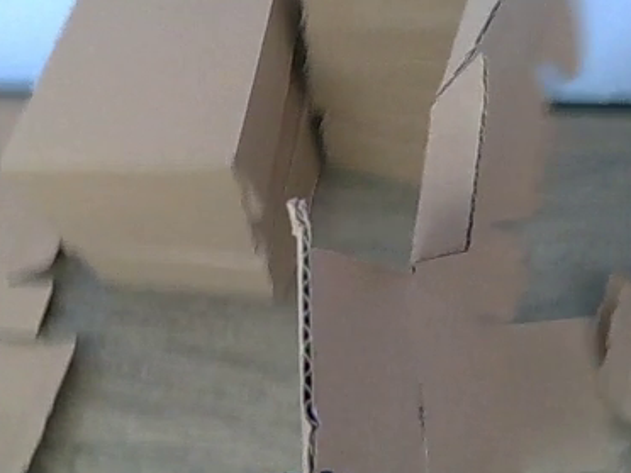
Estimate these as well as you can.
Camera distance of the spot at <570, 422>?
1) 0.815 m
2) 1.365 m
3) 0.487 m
3) 0.487 m
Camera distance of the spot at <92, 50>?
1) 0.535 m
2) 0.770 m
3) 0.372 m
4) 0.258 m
1) 0.535 m
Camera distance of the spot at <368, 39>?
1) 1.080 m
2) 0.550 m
2) 0.550 m
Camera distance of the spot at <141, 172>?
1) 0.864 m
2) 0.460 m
2) 0.460 m
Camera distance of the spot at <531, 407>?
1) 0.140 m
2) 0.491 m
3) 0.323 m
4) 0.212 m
2) 0.491 m
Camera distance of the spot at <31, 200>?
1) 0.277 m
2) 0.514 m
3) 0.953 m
2) 0.514 m
